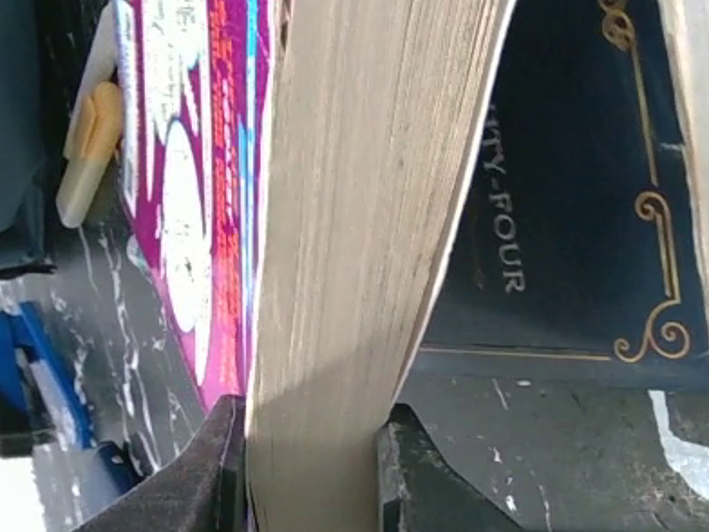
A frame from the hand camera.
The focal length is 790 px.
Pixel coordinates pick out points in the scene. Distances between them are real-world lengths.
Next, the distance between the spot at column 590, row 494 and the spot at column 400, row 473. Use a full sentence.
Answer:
The distance of the spot at column 590, row 494 from the spot at column 400, row 473 is about 10.8 centimetres.
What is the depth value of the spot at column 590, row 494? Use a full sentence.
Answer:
The spot at column 590, row 494 has a depth from the camera of 19.0 centimetres.
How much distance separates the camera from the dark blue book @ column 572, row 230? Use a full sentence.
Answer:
The scene depth at the dark blue book @ column 572, row 230 is 16.3 centimetres.
